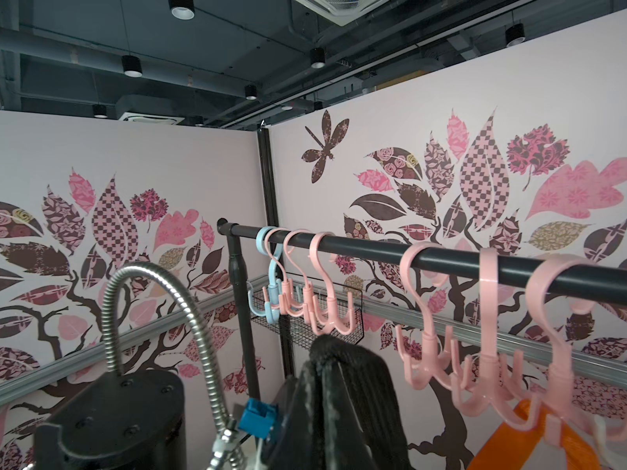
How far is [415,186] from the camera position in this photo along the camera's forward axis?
61.7cm

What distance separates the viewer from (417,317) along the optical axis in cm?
66.4

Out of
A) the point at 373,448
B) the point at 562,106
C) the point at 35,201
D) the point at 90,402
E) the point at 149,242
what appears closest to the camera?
the point at 373,448

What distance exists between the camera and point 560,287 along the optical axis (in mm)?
150

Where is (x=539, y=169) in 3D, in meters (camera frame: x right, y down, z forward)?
(0.410, -0.111, 0.460)

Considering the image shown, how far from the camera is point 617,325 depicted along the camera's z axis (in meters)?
0.44

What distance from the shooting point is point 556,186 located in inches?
17.73

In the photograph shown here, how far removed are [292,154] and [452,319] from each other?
2.115 feet

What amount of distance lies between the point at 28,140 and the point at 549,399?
0.86 m

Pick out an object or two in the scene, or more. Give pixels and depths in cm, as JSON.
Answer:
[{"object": "black rail", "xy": [463, 260], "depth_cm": 19.0}, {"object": "pink hooks", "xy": [431, 357], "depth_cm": 23.0}]

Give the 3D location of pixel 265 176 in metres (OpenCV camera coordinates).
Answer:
(-0.173, -0.199, 0.950)

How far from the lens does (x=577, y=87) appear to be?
40.7cm

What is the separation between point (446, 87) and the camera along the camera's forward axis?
0.53 meters

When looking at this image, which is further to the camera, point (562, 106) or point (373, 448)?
point (562, 106)

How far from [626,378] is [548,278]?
523 mm

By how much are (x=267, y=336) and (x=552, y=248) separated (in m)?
0.87

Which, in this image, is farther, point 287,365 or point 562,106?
point 287,365

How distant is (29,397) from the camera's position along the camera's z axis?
0.57 metres
